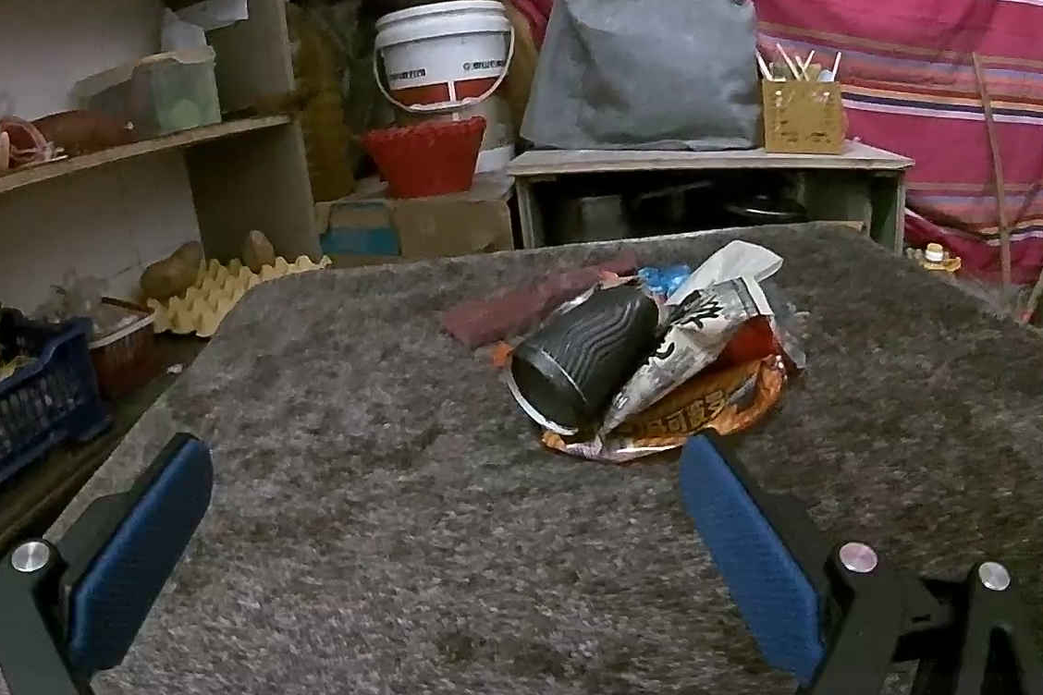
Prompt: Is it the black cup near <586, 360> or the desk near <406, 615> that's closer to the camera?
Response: desk

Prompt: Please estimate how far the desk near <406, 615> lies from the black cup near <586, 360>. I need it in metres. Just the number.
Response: 0.151

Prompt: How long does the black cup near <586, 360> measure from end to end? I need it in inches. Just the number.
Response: 3.7

